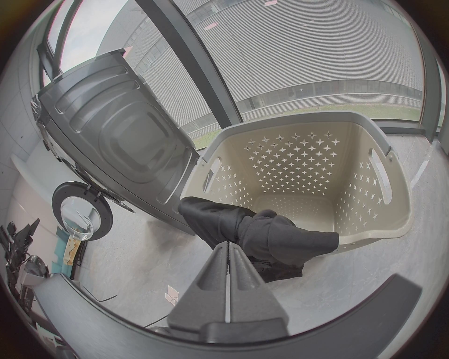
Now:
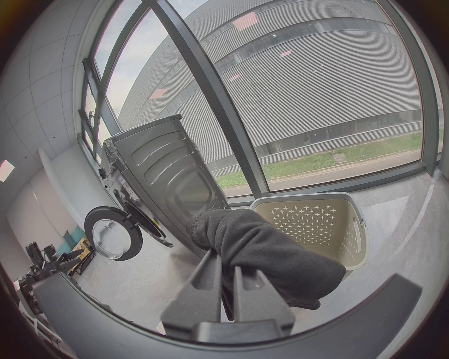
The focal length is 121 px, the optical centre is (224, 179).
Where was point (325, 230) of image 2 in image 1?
[321, 174]
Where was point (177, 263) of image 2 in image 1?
[154, 230]
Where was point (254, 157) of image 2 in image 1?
[225, 91]
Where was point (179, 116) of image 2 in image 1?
[122, 50]
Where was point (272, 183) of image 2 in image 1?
hidden
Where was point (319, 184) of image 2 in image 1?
hidden
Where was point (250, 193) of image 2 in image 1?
hidden
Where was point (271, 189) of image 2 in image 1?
hidden
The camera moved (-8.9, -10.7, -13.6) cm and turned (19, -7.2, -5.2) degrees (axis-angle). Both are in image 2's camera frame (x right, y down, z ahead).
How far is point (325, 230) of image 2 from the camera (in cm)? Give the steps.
Same point in image 1: (321, 174)
Lens distortion: too large to triangulate
Depth by eye ≈ 40.0 cm
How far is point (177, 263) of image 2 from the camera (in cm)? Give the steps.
Same point in image 1: (154, 230)
Lens distortion: too large to triangulate
Depth by eye ≈ 79.3 cm
